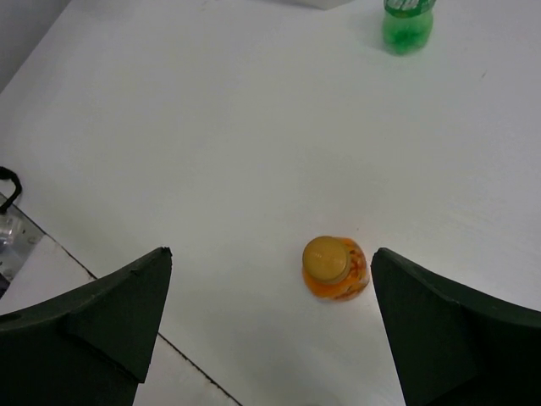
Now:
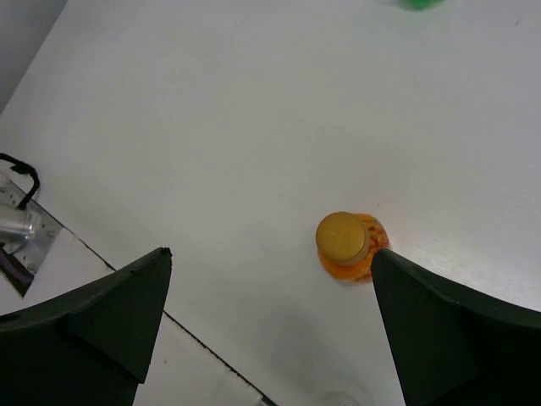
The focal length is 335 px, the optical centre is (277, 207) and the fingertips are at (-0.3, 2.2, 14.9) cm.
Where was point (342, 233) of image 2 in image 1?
[326, 256]
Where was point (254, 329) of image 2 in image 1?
[235, 342]
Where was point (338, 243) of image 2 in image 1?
[322, 264]
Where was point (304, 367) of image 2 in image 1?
[282, 380]
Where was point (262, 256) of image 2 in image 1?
[247, 272]
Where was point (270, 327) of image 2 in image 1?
[251, 341]
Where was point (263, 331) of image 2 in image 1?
[244, 345]
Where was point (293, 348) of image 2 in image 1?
[272, 362]
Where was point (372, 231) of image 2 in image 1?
[353, 255]
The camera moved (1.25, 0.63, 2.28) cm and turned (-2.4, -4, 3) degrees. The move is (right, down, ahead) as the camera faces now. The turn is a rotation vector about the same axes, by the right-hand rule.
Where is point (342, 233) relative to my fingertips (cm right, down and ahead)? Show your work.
Match in image 1: (326, 256)
Lens distortion: small
Corrected for the turn = (326, 256) rotated by (2.4, 4, -3) degrees = (352, 239)
Parallax in x = 352 - 342 = 10 px
Pixels from centre = 352 - 277 = 75 px
Depth = (focal length × move right - pixels from centre × move ahead) / parallax = (335 × 1.25 - 75 × 2.28) / 10 = (418.75 - 171) / 10 = 247.75 / 10 = 24.8 cm
Right of the camera = (x - centre x) × depth / focal length = (342 - 277) × 24.8 / 335 = 4.8 cm
Down from the camera = (y - centre y) × depth / focal length = (233 - 207) × 24.8 / 335 = 1.9 cm
From the fingertips = (right, down, depth) - fingertips = (4.8, 1.9, 24.8) - (-0.3, 2.2, 14.9) = (5.1, -0.3, 9.9) cm
Would the fingertips close on that exact spot? no
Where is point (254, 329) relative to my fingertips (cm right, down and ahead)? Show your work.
Match in image 1: (235, 342)
Lens distortion: small, but there's too little parallax to triangulate reliably
Estimated depth ≈ 37.7 cm
Right of the camera = (x - centre x) × depth / focal length = (254 - 277) × 37.7 / 335 = -2.6 cm
Down from the camera = (y - centre y) × depth / focal length = (329 - 207) × 37.7 / 335 = 13.7 cm
From the fingertips = (right, down, depth) - fingertips = (-2.6, 13.7, 37.7) - (-0.3, 2.2, 14.9) = (-2.3, 11.5, 22.8) cm
Would the fingertips close on that exact spot? no
